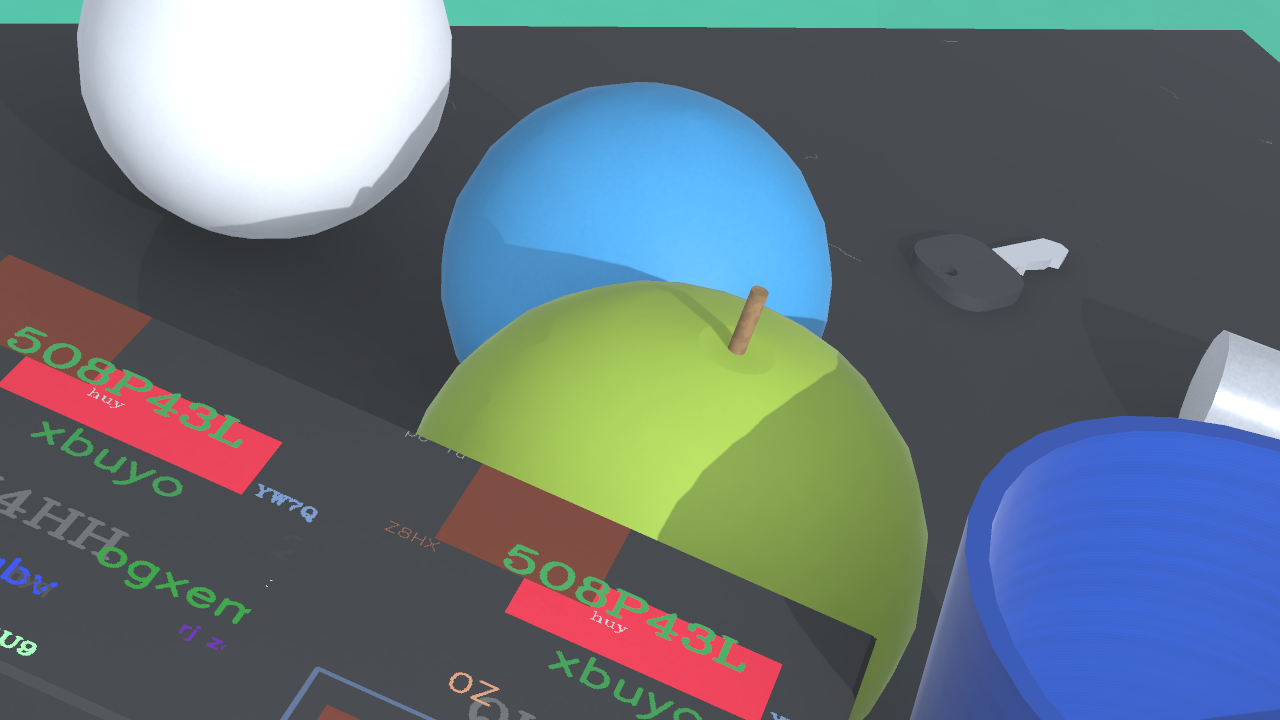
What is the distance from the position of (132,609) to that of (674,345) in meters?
0.100

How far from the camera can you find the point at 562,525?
30.7cm

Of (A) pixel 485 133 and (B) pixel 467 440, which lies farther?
(A) pixel 485 133

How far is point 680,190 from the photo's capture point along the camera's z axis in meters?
0.402

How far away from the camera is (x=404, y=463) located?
308 millimetres

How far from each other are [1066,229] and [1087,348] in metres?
0.048

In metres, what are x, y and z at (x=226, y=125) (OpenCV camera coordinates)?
(-0.070, -0.040, 0.426)

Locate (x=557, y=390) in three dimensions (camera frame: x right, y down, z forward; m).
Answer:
(-0.011, 0.004, 0.343)

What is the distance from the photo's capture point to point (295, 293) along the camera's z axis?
457 millimetres

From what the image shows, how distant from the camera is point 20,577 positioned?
27.2cm

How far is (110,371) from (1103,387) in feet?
0.869

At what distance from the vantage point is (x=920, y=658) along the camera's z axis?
0.427 m

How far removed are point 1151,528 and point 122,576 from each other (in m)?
0.138

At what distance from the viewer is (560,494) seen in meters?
0.335

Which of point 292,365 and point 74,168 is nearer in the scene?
point 292,365

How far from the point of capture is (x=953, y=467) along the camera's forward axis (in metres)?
0.477

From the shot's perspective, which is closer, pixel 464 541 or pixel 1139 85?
pixel 464 541
